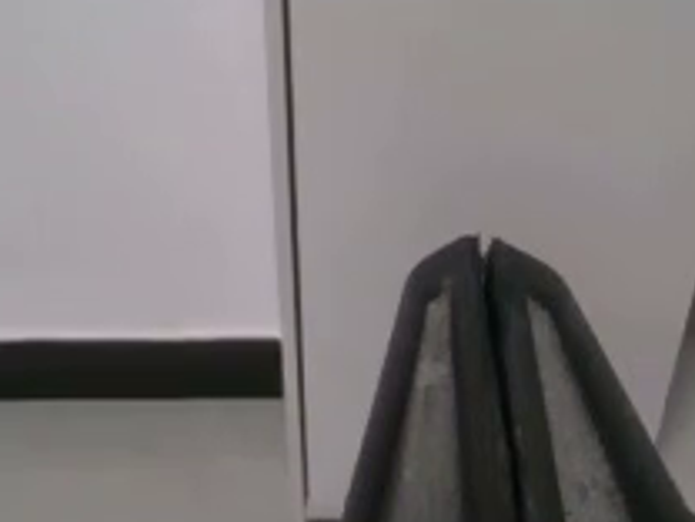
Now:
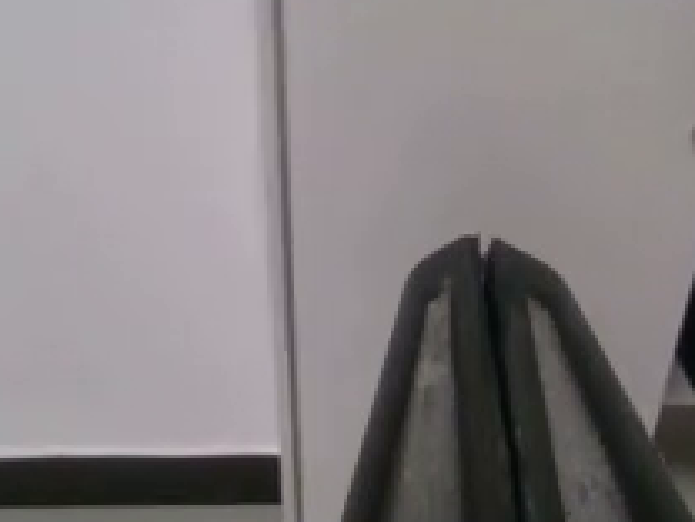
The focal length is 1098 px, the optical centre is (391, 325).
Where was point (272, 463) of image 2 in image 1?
[273, 349]
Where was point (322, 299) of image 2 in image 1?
[328, 47]
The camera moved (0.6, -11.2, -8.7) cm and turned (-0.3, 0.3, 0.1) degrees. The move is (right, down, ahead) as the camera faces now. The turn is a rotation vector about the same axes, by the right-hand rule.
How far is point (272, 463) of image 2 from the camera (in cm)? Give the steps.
Same point in image 1: (273, 349)
Lens distortion: small
Without the rotation = (273, 349) rotated by (0.3, -0.3, -0.1) degrees = (267, 343)
Shift in y = 343 - 463 = -120 px
Pixels from centre = 343 - 325 = 18 px
Depth = (focal length × move down - pixels from centre × move ahead) / shift = (1098 × (-11.2) - 18 × (-8.7)) / (-120) = (-12297.6 - (-156.6)) / (-120) = -12141 / (-120) = 101.2 cm
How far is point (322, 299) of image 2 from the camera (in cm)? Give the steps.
Same point in image 1: (328, 47)
Lens distortion: small
Without the rotation = (328, 47) rotated by (0.3, -0.3, -0.1) degrees = (322, 41)
Shift in y = 41 - 299 = -258 px
Pixels from centre = 41 - 325 = -284 px
Depth = (focal length × move down - pixels from centre × move ahead) / shift = (1098 × (-11.2) - (-284) × (-8.7)) / (-258) = (-12297.6 - 2470.8) / (-258) = -14768.4 / (-258) = 57.2 cm
